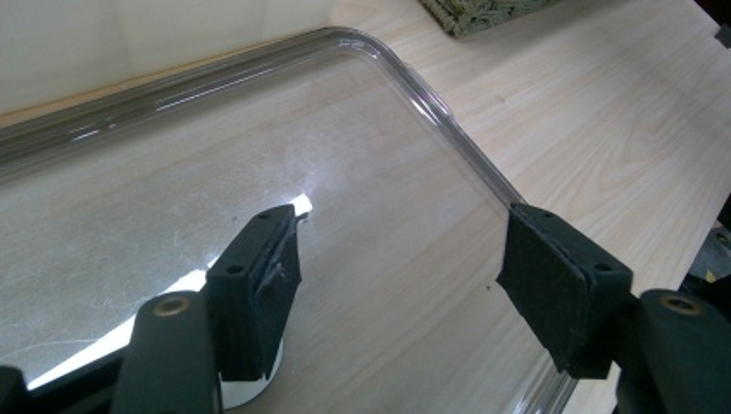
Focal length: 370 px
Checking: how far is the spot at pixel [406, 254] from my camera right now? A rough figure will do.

161 mm

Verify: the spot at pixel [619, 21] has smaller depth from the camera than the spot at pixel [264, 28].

no

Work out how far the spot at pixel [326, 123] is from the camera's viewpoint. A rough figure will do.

175 mm

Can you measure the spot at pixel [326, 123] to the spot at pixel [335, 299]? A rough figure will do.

81 mm

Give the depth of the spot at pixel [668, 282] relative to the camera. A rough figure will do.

213 mm

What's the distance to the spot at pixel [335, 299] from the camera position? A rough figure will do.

142 mm

